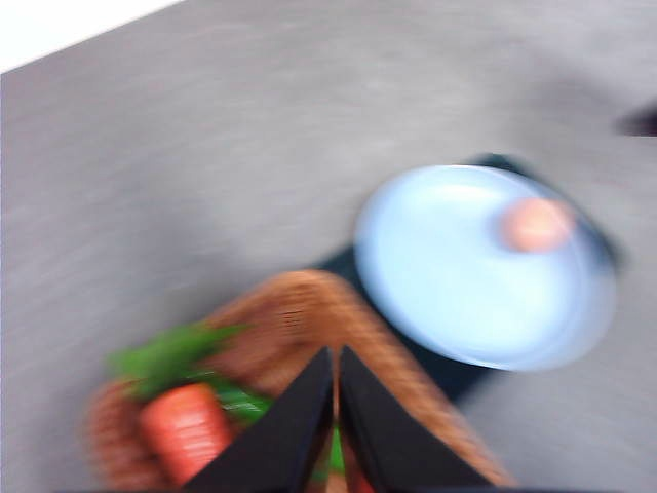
1. Please say whether the woven basket at <304, 310> appears left or right of the light-blue plate at <485, 303> in the photo.
left
2. With the gripper fingers opening to 36 cm, is the light-blue plate at <485, 303> narrow enough to fit between them? Yes or no?
Yes
